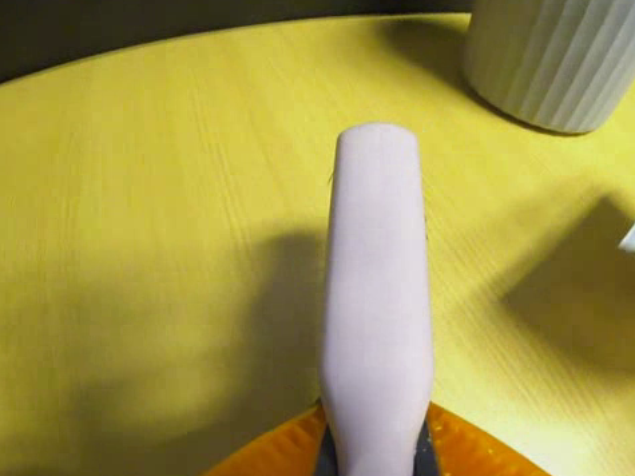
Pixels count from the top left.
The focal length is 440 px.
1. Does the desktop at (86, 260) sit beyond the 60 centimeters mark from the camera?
No.
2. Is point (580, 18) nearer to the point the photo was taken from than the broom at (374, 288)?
No.
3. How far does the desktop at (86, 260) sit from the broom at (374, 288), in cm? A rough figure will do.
20 centimeters.
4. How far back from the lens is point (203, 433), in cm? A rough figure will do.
18 centimeters.
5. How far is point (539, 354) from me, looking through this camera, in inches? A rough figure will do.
8 inches.
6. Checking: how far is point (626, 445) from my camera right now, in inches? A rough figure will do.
7 inches.
